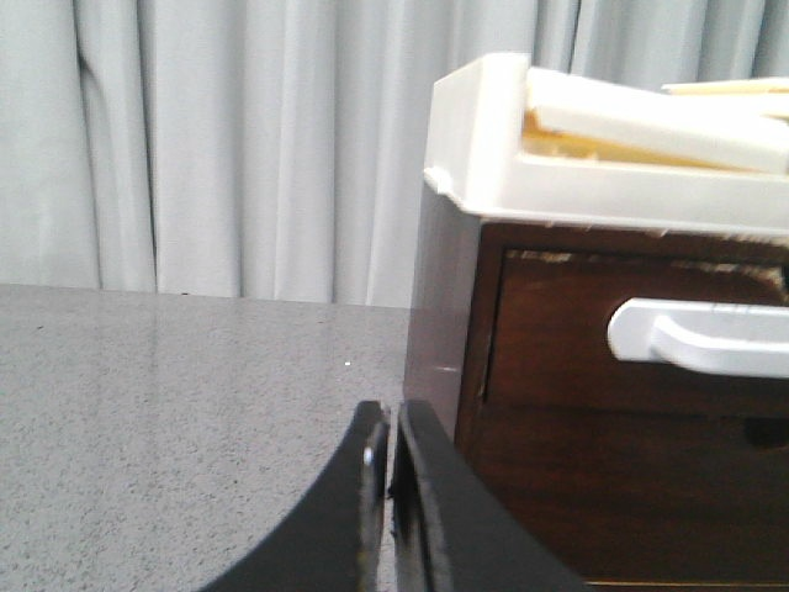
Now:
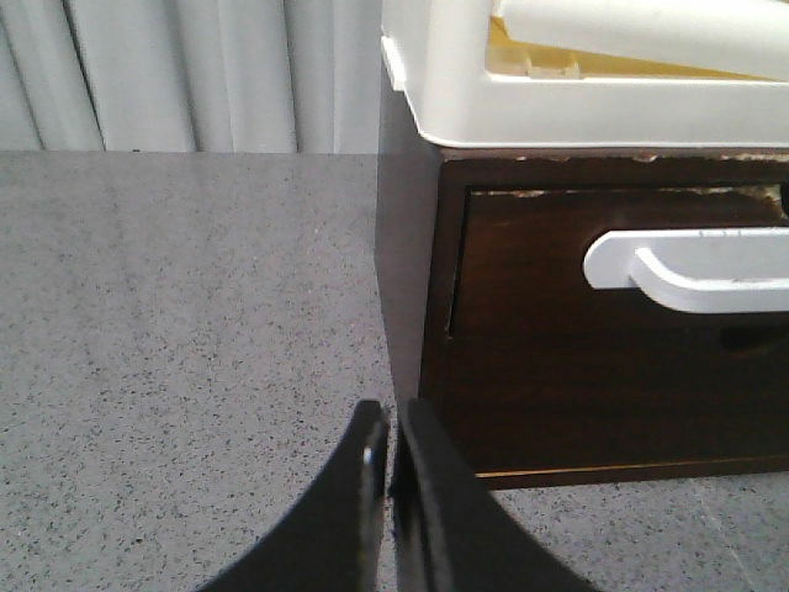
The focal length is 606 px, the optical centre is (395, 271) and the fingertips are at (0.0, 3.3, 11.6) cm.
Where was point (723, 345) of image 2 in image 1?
[747, 439]
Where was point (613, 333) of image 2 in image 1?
[640, 412]
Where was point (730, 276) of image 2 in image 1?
[743, 337]
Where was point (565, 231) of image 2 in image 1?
[591, 297]
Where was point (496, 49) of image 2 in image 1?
[528, 138]
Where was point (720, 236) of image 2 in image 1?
[730, 312]
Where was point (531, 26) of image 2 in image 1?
[559, 116]
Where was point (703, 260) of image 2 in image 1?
[717, 330]
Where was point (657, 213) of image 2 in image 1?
[672, 287]
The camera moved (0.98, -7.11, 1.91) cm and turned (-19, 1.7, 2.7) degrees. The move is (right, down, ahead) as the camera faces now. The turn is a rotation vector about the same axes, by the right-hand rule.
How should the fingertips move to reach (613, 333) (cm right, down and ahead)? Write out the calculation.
Match in image 1: (640, 412)
Lens distortion: small
Corrected for the turn = (640, 412) rotated by (19, -1.7, -2.7) degrees = (617, 197)
Disparity in y = 197 - 333 = -136 px
Pixels from centre = 197 - 271 = -74 px
Depth = (focal length · move down - pixels from centre · move ahead) / disparity = (606 · (-7.11) - (-74) · 1.91) / (-136) = (-4308.66 - (-141.34)) / (-136) = -4167.32 / (-136) = 30.6 cm
Right of the camera = (x - centre x) · depth / focal length = (613 - 395) · 30.6 / 606 = 11.0 cm
Down from the camera = (y - centre y) · depth / focal length = (333 - 271) · 30.6 / 606 = 3.1 cm
From the fingertips = (right, down, depth) - fingertips = (11.0, 3.1, 30.6) - (0.0, 3.3, 11.6) = (11.0, -0.2, 19.0) cm
Would closing now pinch that exact spot? no
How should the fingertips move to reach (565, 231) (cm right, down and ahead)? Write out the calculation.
Match in image 1: (591, 297)
Lens distortion: small
Corrected for the turn = (591, 297) rotated by (19, -1.7, -2.7) degrees = (576, 82)
Disparity in y = 82 - 231 = -149 px
Pixels from centre = 82 - 271 = -189 px
Depth = (focal length · move down - pixels from centre · move ahead) / disparity = (606 · (-7.11) - (-189) · 1.91) / (-149) = (-4308.66 - (-360.99)) / (-149) = -3947.67 / (-149) = 26.5 cm
Right of the camera = (x - centre x) · depth / focal length = (565 - 395) · 26.5 / 606 = 7.4 cm
Down from the camera = (y - centre y) · depth / focal length = (231 - 271) · 26.5 / 606 = -1.7 cm
From the fingertips = (right, down, depth) - fingertips = (7.4, -1.7, 26.5) - (0.0, 3.3, 11.6) = (7.4, -5.0, 14.9) cm
Would closing now pinch that exact spot? no
